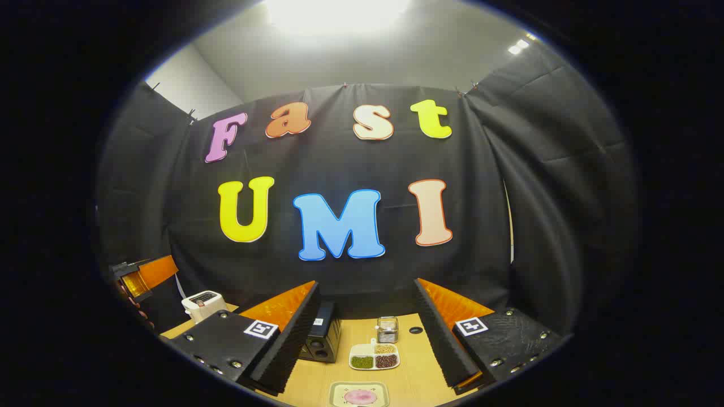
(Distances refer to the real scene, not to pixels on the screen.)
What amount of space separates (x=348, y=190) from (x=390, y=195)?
0.17 m

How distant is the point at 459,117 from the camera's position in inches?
31.50

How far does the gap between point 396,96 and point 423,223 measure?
788mm

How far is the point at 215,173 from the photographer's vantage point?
2.246 ft

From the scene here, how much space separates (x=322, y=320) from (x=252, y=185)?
0.68 metres

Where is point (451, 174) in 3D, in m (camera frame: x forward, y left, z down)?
(0.753, -0.404, -0.171)

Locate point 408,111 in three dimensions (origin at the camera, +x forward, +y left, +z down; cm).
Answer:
(80.8, -23.6, -57.2)

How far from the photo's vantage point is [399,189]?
2.412 ft

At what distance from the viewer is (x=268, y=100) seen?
77.1 cm

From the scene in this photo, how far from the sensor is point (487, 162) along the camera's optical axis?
0.73 metres

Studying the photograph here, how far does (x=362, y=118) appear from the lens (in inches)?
30.80

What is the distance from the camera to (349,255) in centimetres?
69.5

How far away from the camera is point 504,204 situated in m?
0.70

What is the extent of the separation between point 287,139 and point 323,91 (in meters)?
0.41

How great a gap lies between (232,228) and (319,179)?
492 millimetres

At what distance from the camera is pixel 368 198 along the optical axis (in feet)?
2.37

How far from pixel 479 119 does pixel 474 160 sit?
1.055ft

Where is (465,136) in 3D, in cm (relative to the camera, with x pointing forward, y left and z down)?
(77.8, -53.8, -42.6)
